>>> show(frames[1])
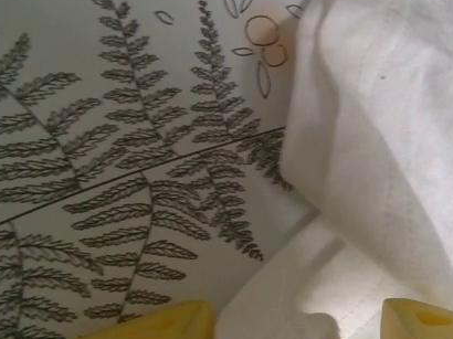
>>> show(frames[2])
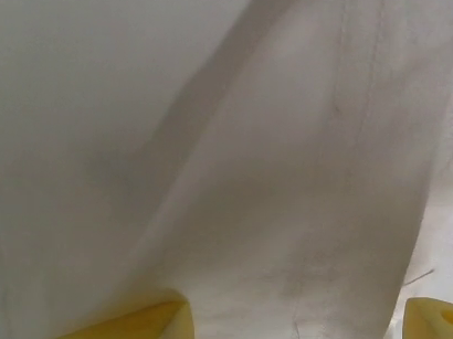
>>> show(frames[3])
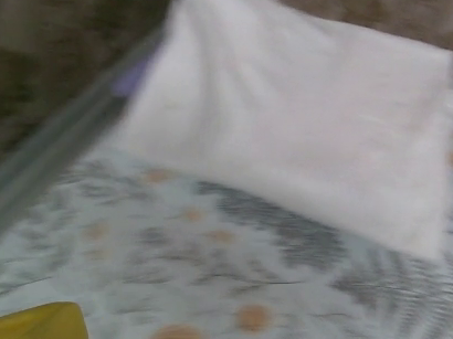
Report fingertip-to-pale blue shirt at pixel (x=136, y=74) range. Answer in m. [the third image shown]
0.345
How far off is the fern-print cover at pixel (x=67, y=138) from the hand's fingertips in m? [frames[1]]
0.060
